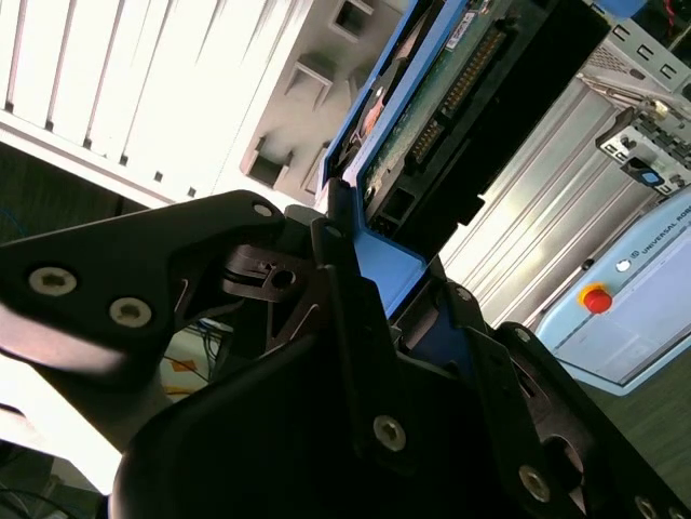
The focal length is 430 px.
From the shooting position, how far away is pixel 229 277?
0.11m

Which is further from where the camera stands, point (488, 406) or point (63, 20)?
point (63, 20)

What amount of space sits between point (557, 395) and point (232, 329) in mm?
1303

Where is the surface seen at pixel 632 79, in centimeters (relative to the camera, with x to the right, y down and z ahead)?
(20.9, -12.9, 30.7)

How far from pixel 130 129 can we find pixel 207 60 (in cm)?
11.7

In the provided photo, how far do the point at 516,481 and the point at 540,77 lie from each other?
9.9 cm

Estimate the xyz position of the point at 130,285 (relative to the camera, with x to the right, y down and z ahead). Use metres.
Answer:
(-0.037, 0.005, 0.073)

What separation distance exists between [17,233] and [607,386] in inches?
67.19

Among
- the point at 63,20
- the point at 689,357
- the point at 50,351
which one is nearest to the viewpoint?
the point at 50,351

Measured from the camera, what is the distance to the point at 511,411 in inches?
3.37

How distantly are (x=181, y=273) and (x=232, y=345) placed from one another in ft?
4.14

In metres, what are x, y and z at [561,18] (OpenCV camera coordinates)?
(0.056, -0.061, 0.108)

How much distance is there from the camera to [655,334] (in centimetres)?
57.7

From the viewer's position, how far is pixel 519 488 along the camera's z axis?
2.75 inches

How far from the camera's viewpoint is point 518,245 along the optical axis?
53.7cm

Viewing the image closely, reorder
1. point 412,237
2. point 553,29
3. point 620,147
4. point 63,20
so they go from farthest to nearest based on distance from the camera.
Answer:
point 63,20, point 620,147, point 412,237, point 553,29

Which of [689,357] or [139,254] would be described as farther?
[689,357]

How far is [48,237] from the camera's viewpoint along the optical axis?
0.241 feet

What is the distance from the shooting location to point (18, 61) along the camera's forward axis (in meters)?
0.42

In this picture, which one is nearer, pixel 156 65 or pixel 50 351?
pixel 50 351

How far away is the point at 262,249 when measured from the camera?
0.346 ft

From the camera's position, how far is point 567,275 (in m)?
0.56
